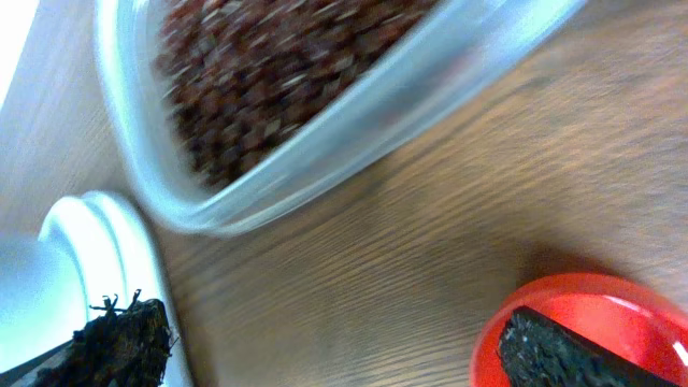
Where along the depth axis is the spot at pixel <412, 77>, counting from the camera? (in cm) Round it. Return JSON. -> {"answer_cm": 6}
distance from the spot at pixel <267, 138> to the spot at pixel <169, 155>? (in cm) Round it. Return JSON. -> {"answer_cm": 4}
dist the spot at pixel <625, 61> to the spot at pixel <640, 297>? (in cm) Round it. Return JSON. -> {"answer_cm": 7}
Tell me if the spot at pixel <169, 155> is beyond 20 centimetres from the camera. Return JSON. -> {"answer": false}
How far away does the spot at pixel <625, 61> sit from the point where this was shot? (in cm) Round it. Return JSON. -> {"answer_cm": 10}
